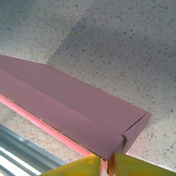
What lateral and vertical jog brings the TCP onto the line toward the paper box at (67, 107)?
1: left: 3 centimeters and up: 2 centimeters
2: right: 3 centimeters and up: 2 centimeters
1
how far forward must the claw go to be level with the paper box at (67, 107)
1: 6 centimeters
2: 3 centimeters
2
